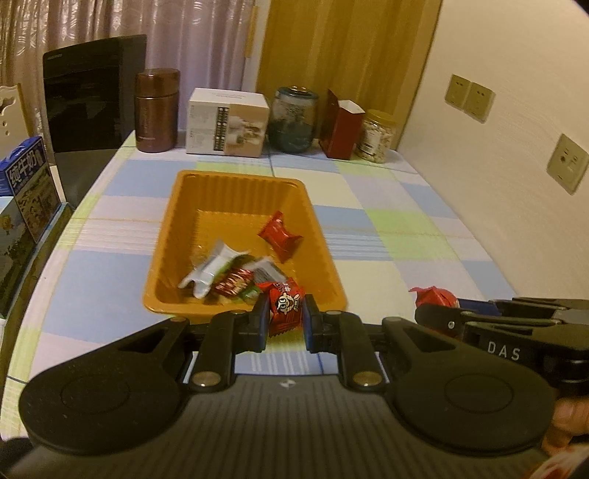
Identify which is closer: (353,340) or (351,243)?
(353,340)

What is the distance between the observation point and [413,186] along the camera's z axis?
0.70m

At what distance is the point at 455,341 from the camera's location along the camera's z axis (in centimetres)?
7.1

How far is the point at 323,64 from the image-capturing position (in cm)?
66.2

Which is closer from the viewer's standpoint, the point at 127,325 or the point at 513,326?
the point at 513,326

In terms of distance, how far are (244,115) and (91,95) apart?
54.5 centimetres

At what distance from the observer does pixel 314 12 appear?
553mm

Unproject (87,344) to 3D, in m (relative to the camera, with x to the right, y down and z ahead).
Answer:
(-0.230, 0.129, 0.237)

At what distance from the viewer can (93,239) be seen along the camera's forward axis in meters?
0.36

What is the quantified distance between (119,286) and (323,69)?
2.358 ft

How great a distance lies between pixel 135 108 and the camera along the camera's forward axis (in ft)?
1.73

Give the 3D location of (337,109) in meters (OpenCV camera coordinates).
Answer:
(0.130, -0.312, 0.641)

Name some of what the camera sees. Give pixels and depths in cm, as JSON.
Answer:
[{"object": "checked pastel worktop", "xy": [387, 228], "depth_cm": 52.0}]

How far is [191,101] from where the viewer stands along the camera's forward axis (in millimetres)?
531

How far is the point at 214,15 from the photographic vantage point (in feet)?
3.52

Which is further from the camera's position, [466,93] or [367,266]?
[466,93]

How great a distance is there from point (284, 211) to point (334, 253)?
0.382 ft

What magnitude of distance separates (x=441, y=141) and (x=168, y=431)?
0.85 meters
